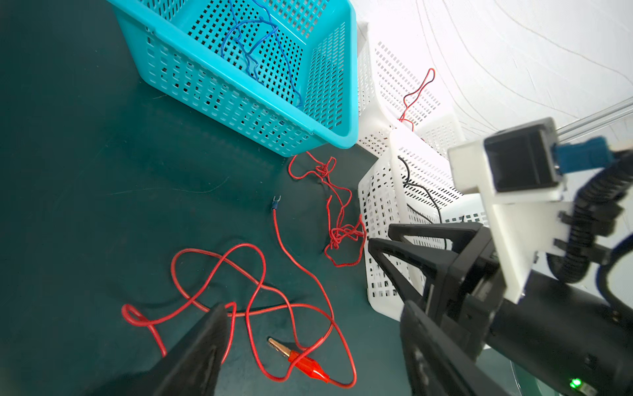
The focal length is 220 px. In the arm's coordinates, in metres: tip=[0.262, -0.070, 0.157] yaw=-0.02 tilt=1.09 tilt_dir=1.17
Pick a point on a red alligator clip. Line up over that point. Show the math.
Red alligator clip: at (305, 363)
Where the gripper would land: (211, 322)
Offset right in the image ≈ 0.093 m
Offset up in the image ≈ -0.034 m
Image right, in the arm's axes = (cos(yaw), sin(yaw)) = (cos(-0.02), sin(-0.02)) = (1.000, -0.020)
Image up, in the arm's axes = (-sin(yaw), cos(yaw)) = (0.020, 1.000)
Move = offset right × image right + offset up × image up = 0.093 × (1.000, -0.020) + (-0.034) × (0.020, 1.000) = (0.092, -0.036) m
Target = tip + move = (0.262, -0.070) + (0.092, -0.036) = (0.354, -0.106) m
Distance to move = √(0.092² + (-0.036)²) = 0.099 m
Already lined up (within 0.02 m)? 0.099 ≥ 0.02, so no
